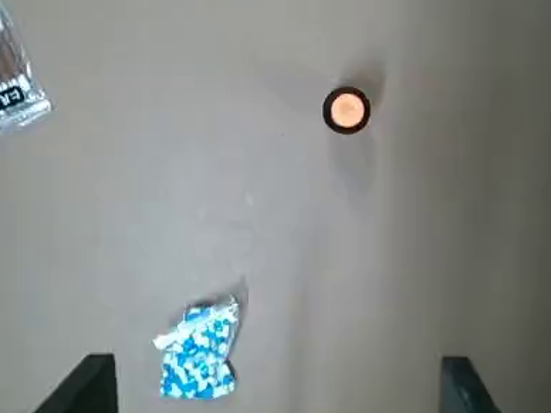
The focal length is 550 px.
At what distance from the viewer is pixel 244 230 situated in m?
0.608

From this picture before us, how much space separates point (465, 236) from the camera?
1.923 feet

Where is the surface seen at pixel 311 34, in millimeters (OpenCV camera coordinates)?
(38, -179, 567)

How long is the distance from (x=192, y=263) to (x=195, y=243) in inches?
0.90

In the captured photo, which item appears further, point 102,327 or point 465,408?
point 102,327

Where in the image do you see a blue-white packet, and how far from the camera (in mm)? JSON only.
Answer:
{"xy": [198, 349], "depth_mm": 620}

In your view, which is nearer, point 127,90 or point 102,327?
point 127,90

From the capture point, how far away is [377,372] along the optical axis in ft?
2.034

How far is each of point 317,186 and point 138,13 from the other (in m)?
0.262

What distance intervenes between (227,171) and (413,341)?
27.9cm

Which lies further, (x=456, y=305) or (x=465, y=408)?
(x=456, y=305)

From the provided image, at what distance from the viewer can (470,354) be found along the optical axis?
607mm

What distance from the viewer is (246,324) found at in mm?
625

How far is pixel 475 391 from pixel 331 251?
485 mm

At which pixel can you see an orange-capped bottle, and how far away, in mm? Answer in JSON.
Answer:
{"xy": [347, 109], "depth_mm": 487}

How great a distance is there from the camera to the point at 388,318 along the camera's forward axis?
0.609m

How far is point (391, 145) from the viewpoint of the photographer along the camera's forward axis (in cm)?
57.8

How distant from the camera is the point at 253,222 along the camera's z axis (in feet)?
1.986

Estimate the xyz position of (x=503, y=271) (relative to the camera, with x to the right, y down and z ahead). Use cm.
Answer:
(24.9, 7.1, 58.8)
